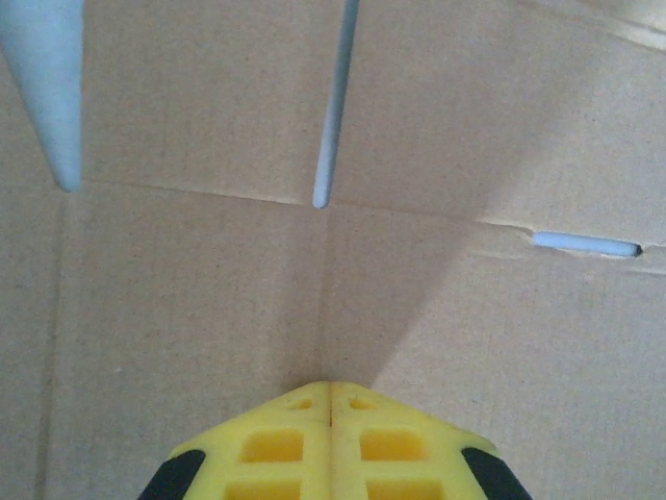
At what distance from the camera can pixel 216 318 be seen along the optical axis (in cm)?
8.2

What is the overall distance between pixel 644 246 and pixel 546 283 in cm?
3.5

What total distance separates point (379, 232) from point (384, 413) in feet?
0.124

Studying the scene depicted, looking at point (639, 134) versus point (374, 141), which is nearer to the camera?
point (374, 141)

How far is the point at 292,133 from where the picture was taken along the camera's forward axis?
8.4 centimetres

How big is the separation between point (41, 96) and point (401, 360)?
89 mm

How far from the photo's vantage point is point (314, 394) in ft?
0.272

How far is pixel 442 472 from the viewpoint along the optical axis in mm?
58

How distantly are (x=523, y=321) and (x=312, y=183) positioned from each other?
0.066 m

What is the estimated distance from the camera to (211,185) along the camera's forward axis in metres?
0.081

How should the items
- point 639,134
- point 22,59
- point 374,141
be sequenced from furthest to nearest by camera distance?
point 639,134
point 374,141
point 22,59

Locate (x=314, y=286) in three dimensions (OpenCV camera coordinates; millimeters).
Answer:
(-3, 8, 88)

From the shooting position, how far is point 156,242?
7.6cm

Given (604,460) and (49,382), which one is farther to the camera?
(604,460)

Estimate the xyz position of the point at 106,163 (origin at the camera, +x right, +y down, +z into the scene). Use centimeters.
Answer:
(-4.0, -1.6, 7.3)

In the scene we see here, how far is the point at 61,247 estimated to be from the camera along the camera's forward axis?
7.2 centimetres

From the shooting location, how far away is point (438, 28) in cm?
9.1
